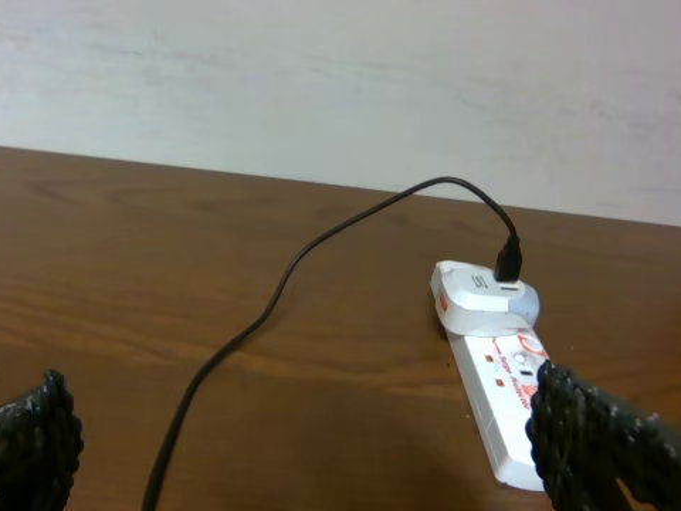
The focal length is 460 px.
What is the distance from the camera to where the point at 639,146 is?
59.8 centimetres

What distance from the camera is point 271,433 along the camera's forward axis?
279mm

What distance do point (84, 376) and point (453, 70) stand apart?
19.40 inches

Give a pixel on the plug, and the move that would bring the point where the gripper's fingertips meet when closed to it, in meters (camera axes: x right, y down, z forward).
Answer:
(481, 293), offset (0.109, -0.008, 0.244)

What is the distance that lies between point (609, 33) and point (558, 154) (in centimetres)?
13.9

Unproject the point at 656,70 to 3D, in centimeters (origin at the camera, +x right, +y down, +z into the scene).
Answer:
(35.5, -21.0, 55.2)

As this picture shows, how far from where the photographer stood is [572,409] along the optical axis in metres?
0.084

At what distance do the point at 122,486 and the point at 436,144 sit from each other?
1.645 ft

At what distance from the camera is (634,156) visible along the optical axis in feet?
1.983

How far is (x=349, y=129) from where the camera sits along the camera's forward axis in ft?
1.901

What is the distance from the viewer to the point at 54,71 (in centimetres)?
52.9

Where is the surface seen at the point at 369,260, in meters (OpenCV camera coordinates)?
(0.028, 0.005, 0.464)

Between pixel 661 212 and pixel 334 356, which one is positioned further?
pixel 661 212

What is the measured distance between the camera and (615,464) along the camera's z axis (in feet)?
0.241

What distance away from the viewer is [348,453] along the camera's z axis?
0.276 meters

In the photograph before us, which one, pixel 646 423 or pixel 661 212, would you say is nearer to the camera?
pixel 646 423

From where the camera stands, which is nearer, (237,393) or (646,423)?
(646,423)

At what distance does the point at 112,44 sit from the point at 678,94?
662 mm
